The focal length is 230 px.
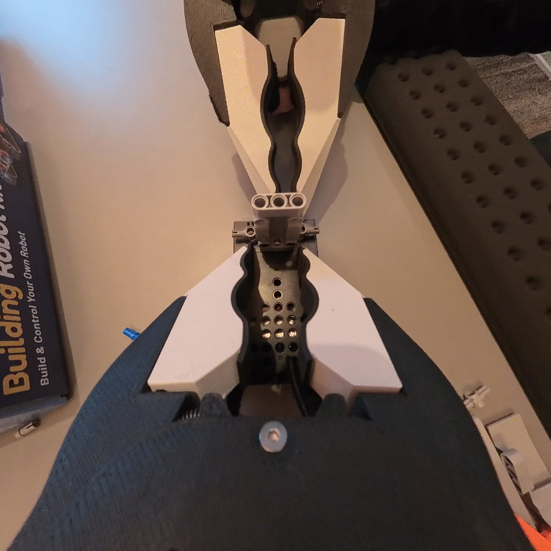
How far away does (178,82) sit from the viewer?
0.224 metres

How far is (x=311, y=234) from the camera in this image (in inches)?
6.05

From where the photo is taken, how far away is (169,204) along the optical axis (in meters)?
0.190

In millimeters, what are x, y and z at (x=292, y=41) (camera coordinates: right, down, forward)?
(8, -118, 116)

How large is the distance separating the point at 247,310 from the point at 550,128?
180.3cm

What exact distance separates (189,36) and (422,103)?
18.5 centimetres

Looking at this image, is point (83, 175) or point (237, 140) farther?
point (83, 175)

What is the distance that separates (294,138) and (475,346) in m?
0.184

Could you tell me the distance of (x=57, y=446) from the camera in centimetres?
14.5

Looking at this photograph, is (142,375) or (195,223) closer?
(142,375)

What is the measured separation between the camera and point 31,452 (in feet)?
0.473

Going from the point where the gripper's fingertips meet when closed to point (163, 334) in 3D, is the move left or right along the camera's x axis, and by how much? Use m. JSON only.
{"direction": "left", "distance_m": 0.038}

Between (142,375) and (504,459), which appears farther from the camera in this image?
(504,459)

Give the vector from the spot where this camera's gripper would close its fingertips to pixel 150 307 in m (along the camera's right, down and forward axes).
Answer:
(-0.091, 0.039, 0.017)

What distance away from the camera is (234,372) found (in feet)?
0.230

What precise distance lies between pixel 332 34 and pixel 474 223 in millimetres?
151

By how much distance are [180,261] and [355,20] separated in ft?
0.562

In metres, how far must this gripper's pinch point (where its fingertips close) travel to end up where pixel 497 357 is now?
0.171

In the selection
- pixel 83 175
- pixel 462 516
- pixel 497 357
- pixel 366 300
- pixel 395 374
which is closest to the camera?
pixel 462 516

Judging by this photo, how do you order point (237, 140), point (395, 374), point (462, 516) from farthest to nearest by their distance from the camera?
1. point (237, 140)
2. point (395, 374)
3. point (462, 516)

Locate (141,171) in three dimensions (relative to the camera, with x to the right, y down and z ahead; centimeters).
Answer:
(-11.5, -8.9, 19.8)

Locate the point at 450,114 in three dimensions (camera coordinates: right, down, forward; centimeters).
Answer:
(14.5, -13.2, 19.0)

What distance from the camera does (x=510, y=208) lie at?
0.552ft

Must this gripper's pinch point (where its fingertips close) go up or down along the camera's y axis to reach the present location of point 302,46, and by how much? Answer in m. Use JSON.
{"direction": "up", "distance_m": 0.099}

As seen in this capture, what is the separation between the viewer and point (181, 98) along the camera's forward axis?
0.219 metres

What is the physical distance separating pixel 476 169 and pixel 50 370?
1.068 feet

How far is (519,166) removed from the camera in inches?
7.22
